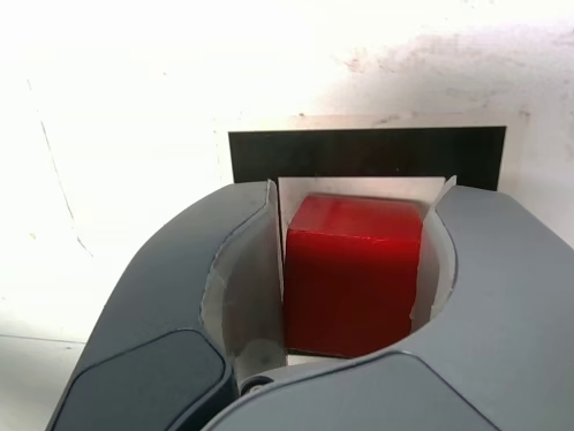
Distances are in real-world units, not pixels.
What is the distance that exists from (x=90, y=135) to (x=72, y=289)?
0.270 ft

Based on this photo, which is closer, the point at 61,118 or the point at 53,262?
the point at 61,118

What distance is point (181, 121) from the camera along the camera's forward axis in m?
0.171

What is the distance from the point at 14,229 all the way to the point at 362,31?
177mm

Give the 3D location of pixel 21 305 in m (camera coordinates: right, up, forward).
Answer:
(-0.138, -0.047, 0.227)

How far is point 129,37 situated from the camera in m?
0.161

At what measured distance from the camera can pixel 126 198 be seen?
190 mm

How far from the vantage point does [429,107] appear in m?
0.155

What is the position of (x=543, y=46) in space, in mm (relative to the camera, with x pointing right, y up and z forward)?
(79, 52, 142)

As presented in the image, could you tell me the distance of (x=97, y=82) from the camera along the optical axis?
170 millimetres

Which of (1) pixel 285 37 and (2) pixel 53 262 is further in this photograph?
(2) pixel 53 262

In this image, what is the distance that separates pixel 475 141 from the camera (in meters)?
0.157

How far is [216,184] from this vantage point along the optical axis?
18.0 cm

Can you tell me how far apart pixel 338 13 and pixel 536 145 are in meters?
0.080

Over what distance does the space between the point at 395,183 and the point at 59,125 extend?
0.445 feet

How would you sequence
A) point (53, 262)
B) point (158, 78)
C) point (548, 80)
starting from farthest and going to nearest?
point (53, 262) > point (158, 78) > point (548, 80)

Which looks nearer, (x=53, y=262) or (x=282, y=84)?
(x=282, y=84)

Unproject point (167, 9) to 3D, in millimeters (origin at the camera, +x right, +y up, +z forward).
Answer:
(-41, 71, 155)

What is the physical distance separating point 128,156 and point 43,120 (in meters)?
0.038

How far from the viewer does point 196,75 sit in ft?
0.535

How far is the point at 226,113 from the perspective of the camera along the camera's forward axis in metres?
0.167

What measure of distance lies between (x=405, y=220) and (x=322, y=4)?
7.5 centimetres

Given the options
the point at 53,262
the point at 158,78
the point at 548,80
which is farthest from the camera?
the point at 53,262
